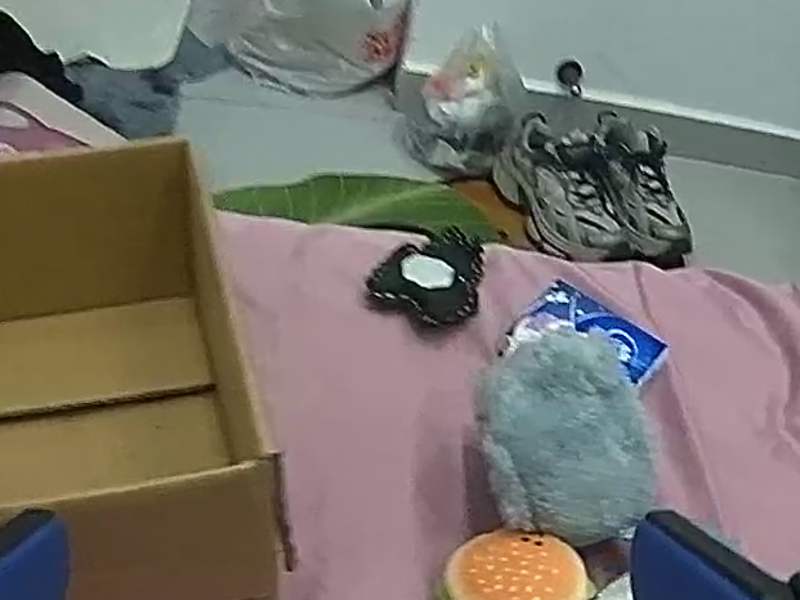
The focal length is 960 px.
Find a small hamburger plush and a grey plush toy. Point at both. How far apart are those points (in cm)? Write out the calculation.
Small hamburger plush: at (518, 594), depth ≈ 35.9 cm
Grey plush toy: at (561, 420), depth ≈ 37.0 cm
Gap in the image plane ≈ 7.0 cm
Depth gap = 37.0 − 35.9 = 1.1 cm
Total distance = √(gap in the image plane² + depth gap²) = √(7.0² + 1.1²) = 7.1 cm
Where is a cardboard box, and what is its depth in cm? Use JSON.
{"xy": [39, 326], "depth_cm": 46.5}
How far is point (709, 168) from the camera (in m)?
1.543
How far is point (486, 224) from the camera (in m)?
1.332
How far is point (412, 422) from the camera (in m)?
0.458
